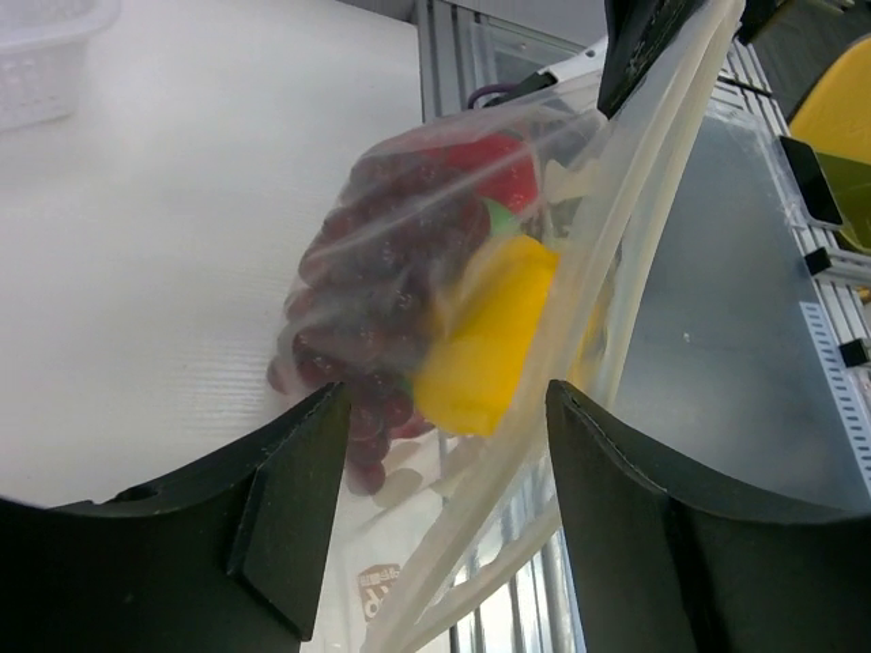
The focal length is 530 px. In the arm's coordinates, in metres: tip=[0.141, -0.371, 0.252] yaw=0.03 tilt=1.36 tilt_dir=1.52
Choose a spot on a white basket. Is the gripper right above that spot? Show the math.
White basket: pixel (44, 33)
Where the gripper would land: (326, 513)
Offset right in the image ≈ -0.200 m
Offset up in the image ≈ 0.235 m
Image right, in the arm's axes = (cos(yaw), sin(yaw)) = (cos(0.03), sin(0.03)) = (1.000, 0.030)
Image up, in the arm's axes = (-sin(yaw), cos(yaw)) = (-0.030, 1.000)
Move = offset right × image right + offset up × image up = -0.200 × (1.000, 0.030) + 0.235 × (-0.030, 1.000) = (-0.207, 0.229) m
Goal = tip + move = (0.141, -0.371) + (-0.207, 0.229) = (-0.066, -0.142) m
Length of the move = √((-0.207)² + 0.229²) = 0.309 m
Lined up (within 0.02 m)? 0.309 ≥ 0.02, so no
